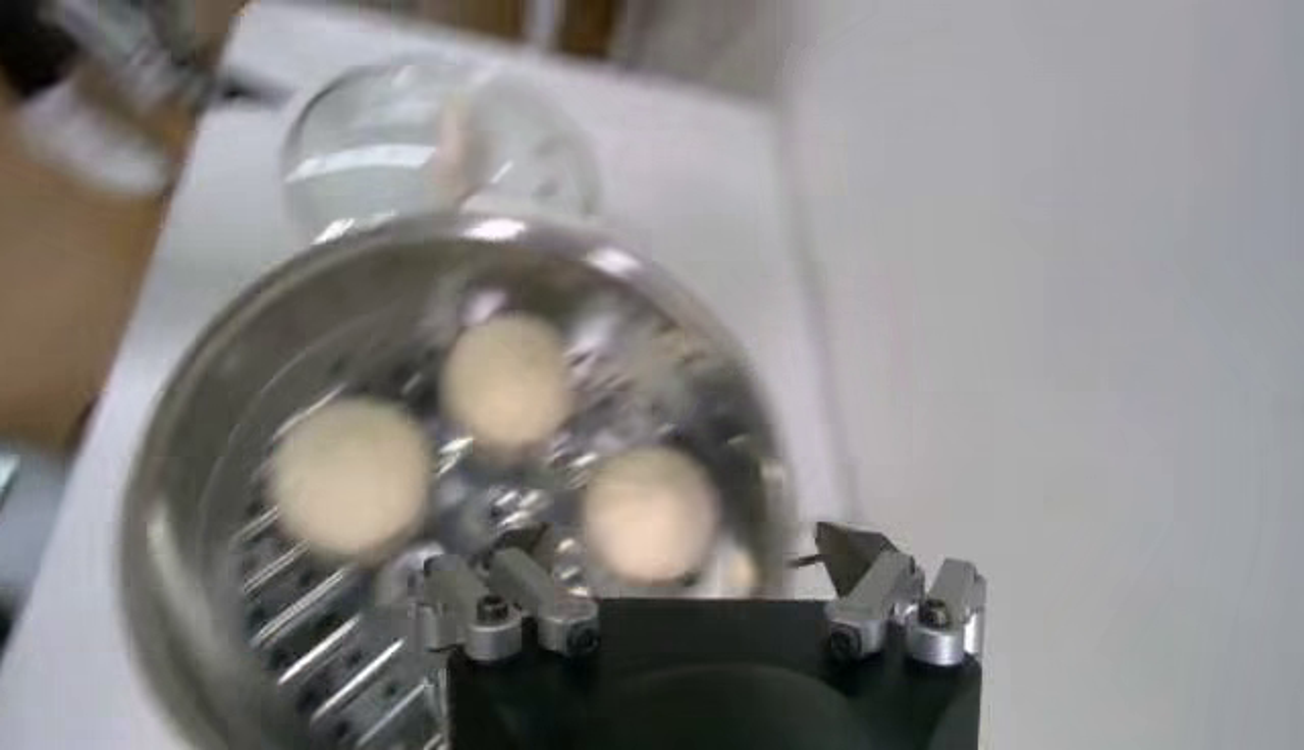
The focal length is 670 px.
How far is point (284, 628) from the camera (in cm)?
31.6
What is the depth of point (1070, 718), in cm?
38.8
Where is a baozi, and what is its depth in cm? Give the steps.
Location: (353, 477)
Opposite edges: (316, 414), (389, 541)
Span in pixels = √((389 − 316)² + (541 − 414)²) = 146 px
Actual span ≈ 7.3 cm
Distance = focal length × actual span ÷ span in pixels = 670 × 7.3 ÷ 146 = 33.5 cm
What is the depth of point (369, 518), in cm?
31.3
